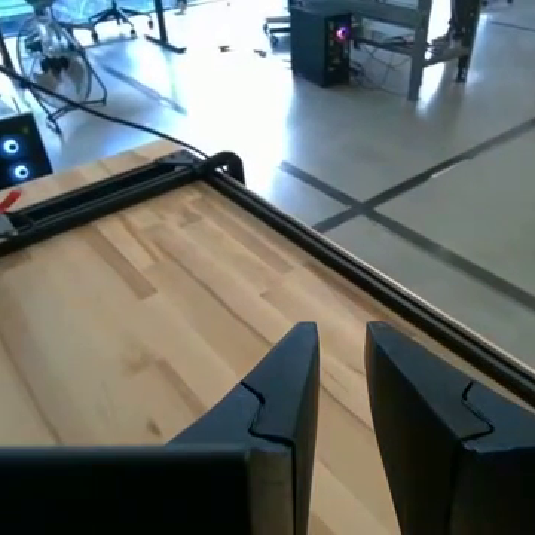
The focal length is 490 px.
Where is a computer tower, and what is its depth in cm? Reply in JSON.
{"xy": [321, 27], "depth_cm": 328.9}
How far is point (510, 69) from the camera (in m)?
3.839
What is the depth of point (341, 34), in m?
3.378
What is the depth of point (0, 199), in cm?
72.0
